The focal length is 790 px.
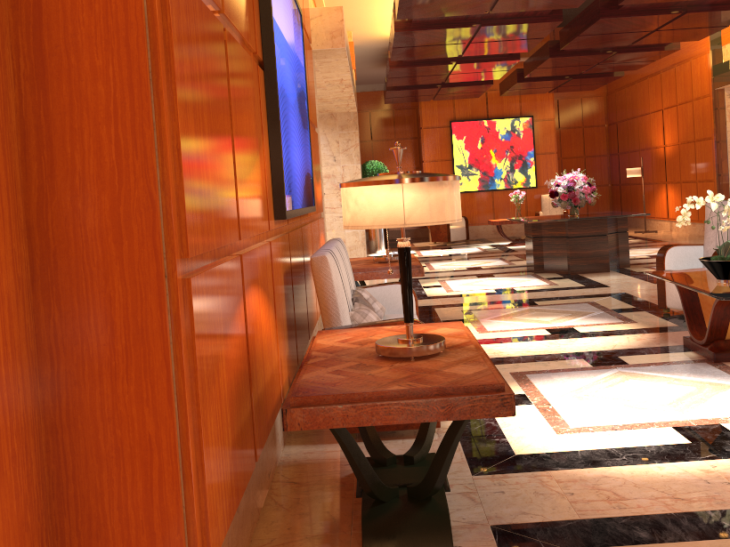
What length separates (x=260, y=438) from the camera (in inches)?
117

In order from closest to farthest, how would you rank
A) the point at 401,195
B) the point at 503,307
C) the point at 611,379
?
the point at 401,195, the point at 611,379, the point at 503,307

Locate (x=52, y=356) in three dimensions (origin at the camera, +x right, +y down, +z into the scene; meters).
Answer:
(-0.77, 0.20, 1.96)

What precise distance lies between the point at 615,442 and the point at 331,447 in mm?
1344

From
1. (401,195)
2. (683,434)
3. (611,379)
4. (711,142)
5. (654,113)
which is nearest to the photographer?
(401,195)

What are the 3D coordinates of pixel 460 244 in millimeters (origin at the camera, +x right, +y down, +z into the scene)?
(2138, -659, 17577)

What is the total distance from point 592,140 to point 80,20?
2037 cm

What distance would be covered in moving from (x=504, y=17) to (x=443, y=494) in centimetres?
817

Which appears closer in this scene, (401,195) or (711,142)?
(401,195)

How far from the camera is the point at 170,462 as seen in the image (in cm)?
198

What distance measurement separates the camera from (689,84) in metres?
15.3

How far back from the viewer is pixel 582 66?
13905mm

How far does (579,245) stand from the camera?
10340 mm

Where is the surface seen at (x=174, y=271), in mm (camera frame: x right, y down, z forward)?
(-471, -5, 1965)

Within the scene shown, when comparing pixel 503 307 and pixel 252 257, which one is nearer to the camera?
pixel 252 257

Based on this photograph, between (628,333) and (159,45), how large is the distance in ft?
16.8

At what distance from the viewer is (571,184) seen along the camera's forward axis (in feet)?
34.8

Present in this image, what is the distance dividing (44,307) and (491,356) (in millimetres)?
4185

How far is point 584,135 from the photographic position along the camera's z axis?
2085cm

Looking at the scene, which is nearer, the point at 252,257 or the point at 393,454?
the point at 252,257

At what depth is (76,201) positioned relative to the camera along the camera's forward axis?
1.92 meters

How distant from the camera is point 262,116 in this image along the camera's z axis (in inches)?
140

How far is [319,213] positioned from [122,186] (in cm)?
505
